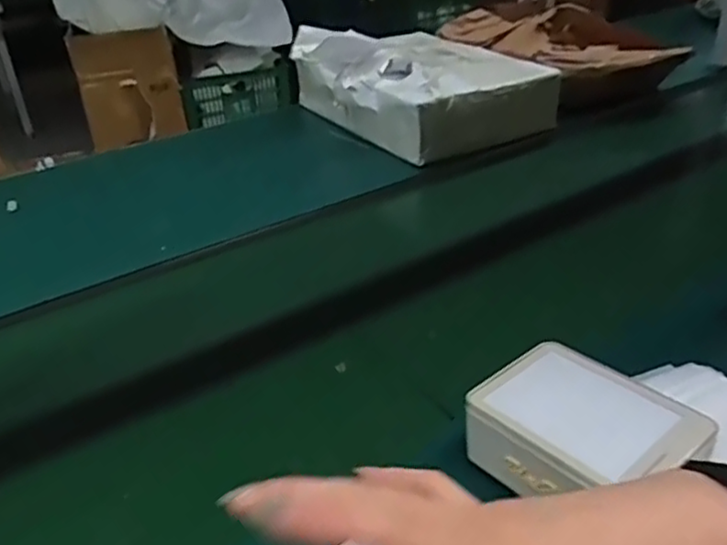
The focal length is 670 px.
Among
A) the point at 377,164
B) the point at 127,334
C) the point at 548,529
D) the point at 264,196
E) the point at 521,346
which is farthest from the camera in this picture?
the point at 264,196

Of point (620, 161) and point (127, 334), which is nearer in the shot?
point (127, 334)

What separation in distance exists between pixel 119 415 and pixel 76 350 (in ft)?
0.912

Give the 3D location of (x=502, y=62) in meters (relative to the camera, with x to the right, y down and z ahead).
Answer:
(0.224, -0.338, 1.084)

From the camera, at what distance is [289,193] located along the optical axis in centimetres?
113.1

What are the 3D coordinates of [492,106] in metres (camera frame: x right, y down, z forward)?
(0.194, -0.249, 1.011)

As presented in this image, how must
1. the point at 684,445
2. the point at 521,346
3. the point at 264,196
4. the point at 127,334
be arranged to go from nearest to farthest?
the point at 684,445 < the point at 521,346 < the point at 127,334 < the point at 264,196

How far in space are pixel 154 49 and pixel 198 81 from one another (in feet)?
0.753

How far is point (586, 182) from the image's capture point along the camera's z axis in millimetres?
1154

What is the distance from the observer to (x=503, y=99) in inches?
40.35

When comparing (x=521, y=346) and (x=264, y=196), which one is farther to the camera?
(x=264, y=196)

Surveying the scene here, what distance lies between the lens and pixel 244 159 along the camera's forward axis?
1.261m

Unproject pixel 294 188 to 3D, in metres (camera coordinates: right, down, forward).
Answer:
(-0.117, -0.142, 1.135)

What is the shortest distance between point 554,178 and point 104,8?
2.018m

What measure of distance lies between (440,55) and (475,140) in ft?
0.698

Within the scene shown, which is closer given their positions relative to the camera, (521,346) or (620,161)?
(521,346)

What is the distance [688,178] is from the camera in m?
0.977

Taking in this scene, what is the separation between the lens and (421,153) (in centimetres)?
99.3

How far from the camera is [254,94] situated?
2783mm

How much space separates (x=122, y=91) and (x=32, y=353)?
1.783 metres

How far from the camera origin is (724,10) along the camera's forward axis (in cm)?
152.9

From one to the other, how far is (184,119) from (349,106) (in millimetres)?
1639

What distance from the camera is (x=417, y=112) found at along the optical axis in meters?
0.962
